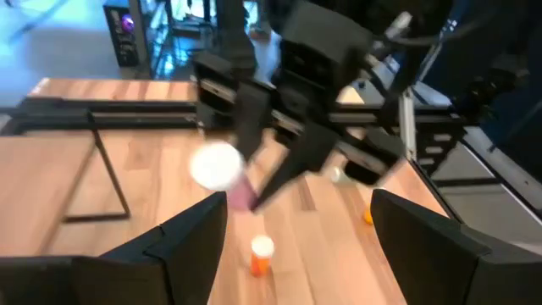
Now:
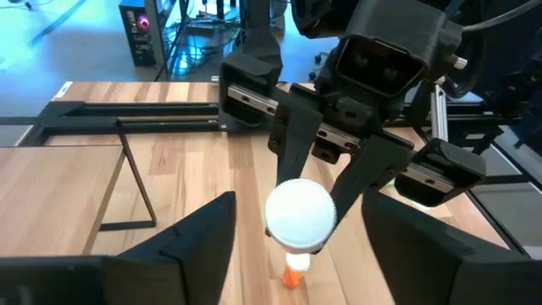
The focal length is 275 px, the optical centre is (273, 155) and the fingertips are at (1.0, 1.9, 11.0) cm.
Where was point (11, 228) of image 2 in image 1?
out of view
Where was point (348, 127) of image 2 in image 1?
[294, 115]
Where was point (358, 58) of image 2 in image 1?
[297, 58]
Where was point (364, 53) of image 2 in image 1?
[299, 54]
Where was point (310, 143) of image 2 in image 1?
[260, 127]
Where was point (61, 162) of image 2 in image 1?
[28, 154]
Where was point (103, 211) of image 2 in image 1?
[69, 204]
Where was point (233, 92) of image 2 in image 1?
[205, 85]
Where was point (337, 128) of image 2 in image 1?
[288, 116]
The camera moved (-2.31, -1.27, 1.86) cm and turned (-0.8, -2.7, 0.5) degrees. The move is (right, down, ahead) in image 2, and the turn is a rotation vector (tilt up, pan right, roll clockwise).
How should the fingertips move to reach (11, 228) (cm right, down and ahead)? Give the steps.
In image 1: out of view, so can't triangulate
Depth by eye ~ 20.4 cm
Right of the camera ~ -19.7 cm
Down from the camera ~ 5.5 cm
From the fingertips = (right, down, depth) - fingertips = (-19.7, 5.5, 20.4) - (1.0, 1.9, 11.0) = (-20.7, 3.6, 9.4) cm
Between the fingers? no
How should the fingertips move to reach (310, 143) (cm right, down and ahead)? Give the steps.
In image 1: (260, 127)
Lens distortion: small
Corrected for the turn = (260, 127) rotated by (0.8, 2.7, -0.5) degrees = (273, 123)
Disparity in x = 273 - 310 = -37 px
Pixels from centre = 273 - 273 = 0 px
Depth = (focal length * move right - pixels from centre * move ahead) / disparity = (275 * (-2.31) - 0 * 1.86) / (-37) = (-635.25 - 0) / (-37) = -635.25 / (-37) = 17.2 cm
Right of the camera = (x - centre x) * depth / focal length = (310 - 273) * 17.2 / 275 = 2.3 cm
Down from the camera = (y - centre y) * depth / focal length = (143 - 155) * 17.2 / 275 = -0.8 cm
From the fingertips = (right, down, depth) - fingertips = (2.3, -0.8, 17.2) - (1.0, 1.9, 11.0) = (1.3, -2.7, 6.2) cm
Between the fingers? no
